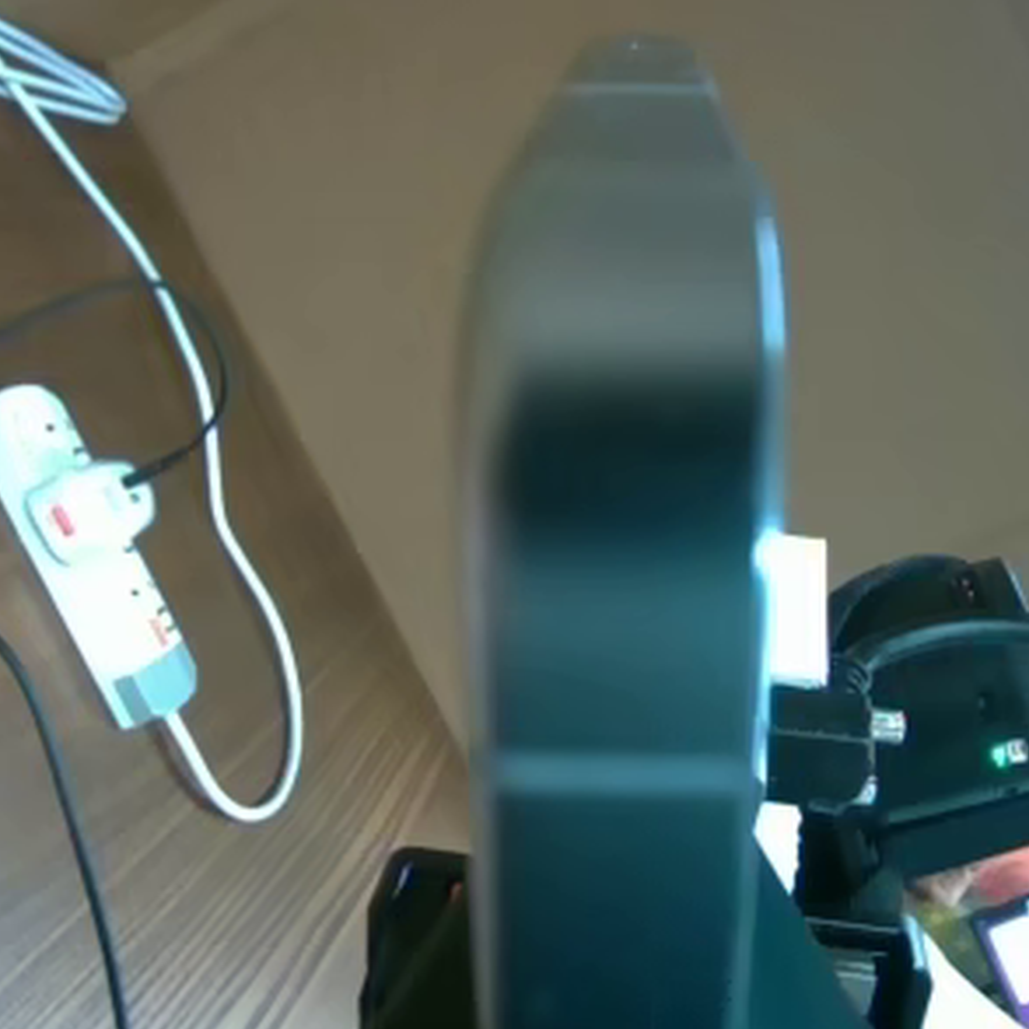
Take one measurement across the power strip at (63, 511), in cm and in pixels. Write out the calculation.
True size ≈ 20.1 cm
Endpoints: (4, 393), (165, 715)
Apparent size = sqrt((165 - 4)^2 + (715 - 393)^2) = 360 px
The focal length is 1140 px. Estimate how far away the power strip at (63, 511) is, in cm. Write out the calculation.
Depth = focal length * true size / apparent size = 1140 * 20.1 / 360 = 63.6 cm
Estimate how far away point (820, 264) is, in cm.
84.1
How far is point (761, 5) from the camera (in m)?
0.817
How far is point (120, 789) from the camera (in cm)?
62.0
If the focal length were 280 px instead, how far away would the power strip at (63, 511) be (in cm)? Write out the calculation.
Depth = focal length * true size / apparent size = 280 * 20.1 / 360 = 15.6 cm
